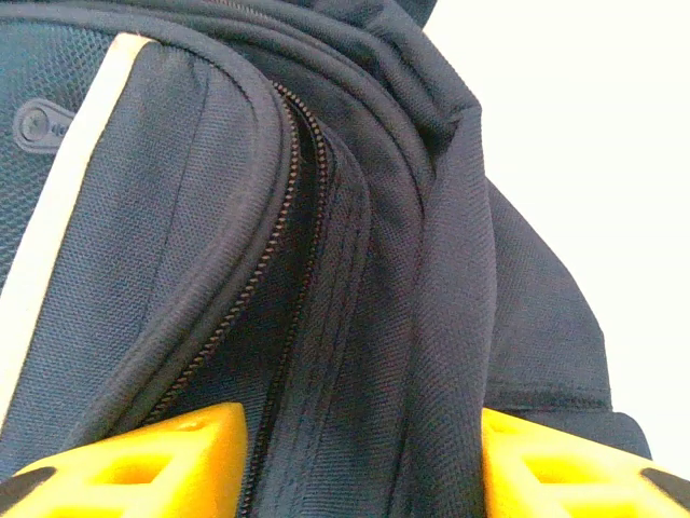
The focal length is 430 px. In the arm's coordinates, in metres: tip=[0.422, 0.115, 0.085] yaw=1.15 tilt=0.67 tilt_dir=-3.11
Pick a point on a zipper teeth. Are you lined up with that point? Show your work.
Zipper teeth: at (276, 387)
Where the gripper would land, going straight down: (356, 417)
Gap right in the image ≈ -0.018 m
Gap up in the image ≈ 0.006 m
Image right, in the arm's axes = (cos(yaw), sin(yaw)) = (cos(1.15), sin(1.15)) = (0.408, 0.913)
Image up, in the arm's axes = (-sin(yaw), cos(yaw)) = (-0.913, 0.408)
Move = gap right · image right + gap up · image up = -0.018 · (0.408, 0.913) + 0.006 · (-0.913, 0.408) = (-0.013, -0.014) m
Goal = tip + move = (0.422, 0.115) + (-0.013, -0.014) = (0.409, 0.101) m
Length of the move = √((-0.013)² + (-0.014)²) = 0.019 m
Lined up (within 0.02 m)? 0.019 < 0.02, so yes
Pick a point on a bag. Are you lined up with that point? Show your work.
Bag: at (252, 215)
Where the gripper would land, going straight down: (356, 417)
Gap right in the image ≈ -0.012 m
Gap up in the image ≈ 0.043 m
Image right, in the arm's axes = (cos(yaw), sin(yaw)) = (cos(1.15), sin(1.15)) = (0.408, 0.913)
Image up, in the arm's axes = (-sin(yaw), cos(yaw)) = (-0.913, 0.408)
Move = gap right · image right + gap up · image up = -0.012 · (0.408, 0.913) + 0.043 · (-0.913, 0.408) = (-0.044, 0.007) m
Goal = tip + move = (0.422, 0.115) + (-0.044, 0.007) = (0.378, 0.122) m
Length of the move = √((-0.044)² + 0.007²) = 0.045 m
Lined up (within 0.02 m)? 0.045 ≥ 0.02, so no
